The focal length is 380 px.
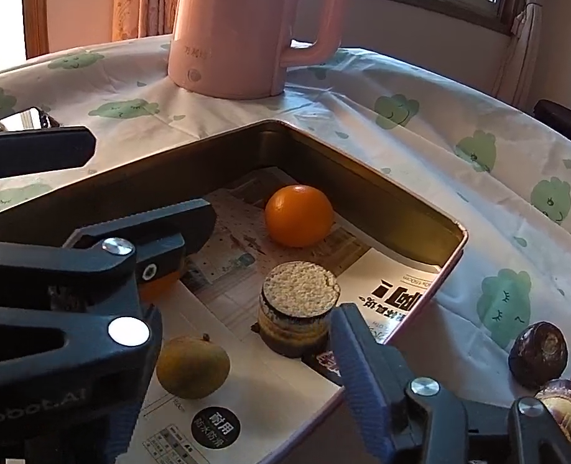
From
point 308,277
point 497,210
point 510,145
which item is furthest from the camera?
point 510,145

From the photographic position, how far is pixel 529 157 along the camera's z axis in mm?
323

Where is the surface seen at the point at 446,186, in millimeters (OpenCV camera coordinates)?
(135, -36, 296)

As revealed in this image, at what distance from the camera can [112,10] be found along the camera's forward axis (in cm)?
81.0

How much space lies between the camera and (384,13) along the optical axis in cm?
128.6

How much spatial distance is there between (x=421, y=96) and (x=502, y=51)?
2023mm

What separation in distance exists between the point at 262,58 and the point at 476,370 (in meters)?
0.34

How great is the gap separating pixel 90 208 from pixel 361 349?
0.15 m

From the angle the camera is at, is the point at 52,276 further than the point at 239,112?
No

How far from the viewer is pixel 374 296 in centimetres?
20.0

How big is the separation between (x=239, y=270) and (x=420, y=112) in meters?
0.28

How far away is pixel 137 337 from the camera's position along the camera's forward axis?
0.06 m

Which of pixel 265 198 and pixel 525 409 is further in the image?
pixel 265 198

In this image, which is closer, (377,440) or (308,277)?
(377,440)

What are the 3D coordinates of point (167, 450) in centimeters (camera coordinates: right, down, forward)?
(-4.2, 8.3, 12.3)

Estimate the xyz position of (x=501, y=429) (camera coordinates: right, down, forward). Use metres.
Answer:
(0.053, 0.047, 0.072)

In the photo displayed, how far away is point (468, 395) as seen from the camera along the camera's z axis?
16.2cm

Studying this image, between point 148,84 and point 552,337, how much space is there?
434 millimetres

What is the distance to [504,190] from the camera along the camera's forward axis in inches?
12.39

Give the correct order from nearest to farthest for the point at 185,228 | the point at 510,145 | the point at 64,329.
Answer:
the point at 64,329 → the point at 185,228 → the point at 510,145

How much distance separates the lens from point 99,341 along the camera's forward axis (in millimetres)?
58

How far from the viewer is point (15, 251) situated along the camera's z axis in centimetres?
6.6

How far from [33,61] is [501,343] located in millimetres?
507
